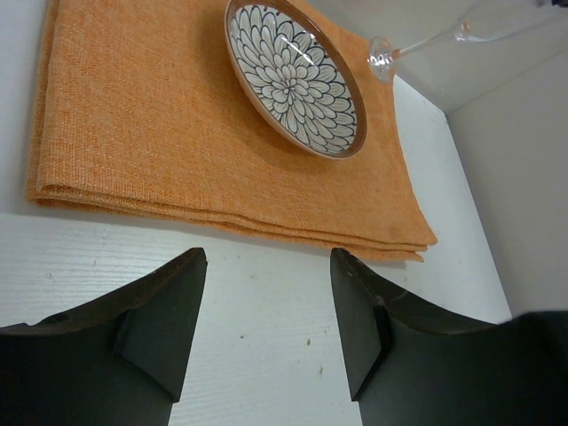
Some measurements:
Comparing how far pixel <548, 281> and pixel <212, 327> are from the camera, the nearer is pixel <212, 327>.
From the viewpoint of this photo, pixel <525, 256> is 28.0 inches away.
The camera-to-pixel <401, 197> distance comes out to 18.8 inches.
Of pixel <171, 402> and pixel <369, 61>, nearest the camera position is pixel <171, 402>.
